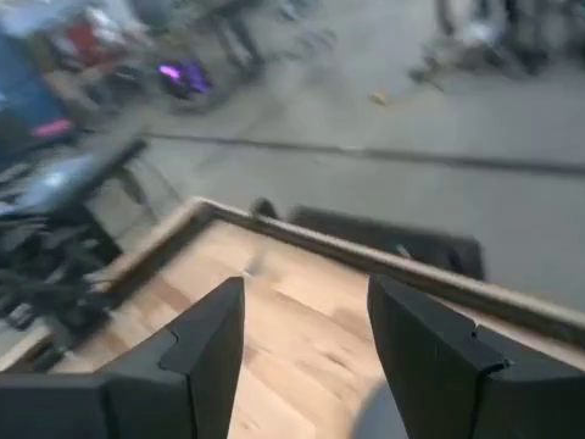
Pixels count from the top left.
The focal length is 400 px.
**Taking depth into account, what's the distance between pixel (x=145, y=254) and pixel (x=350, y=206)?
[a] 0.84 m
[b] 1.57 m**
[b] 1.57 m

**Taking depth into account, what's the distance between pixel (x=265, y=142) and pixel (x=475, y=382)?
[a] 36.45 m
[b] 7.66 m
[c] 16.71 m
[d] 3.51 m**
[d] 3.51 m

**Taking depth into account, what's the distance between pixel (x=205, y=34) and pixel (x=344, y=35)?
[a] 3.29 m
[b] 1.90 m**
[b] 1.90 m

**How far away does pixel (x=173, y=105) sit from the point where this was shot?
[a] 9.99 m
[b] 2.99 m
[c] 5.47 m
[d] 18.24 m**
[c] 5.47 m

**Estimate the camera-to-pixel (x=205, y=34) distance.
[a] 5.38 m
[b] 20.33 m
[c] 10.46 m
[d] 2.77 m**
[a] 5.38 m

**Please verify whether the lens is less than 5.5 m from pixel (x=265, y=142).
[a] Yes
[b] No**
[a] Yes

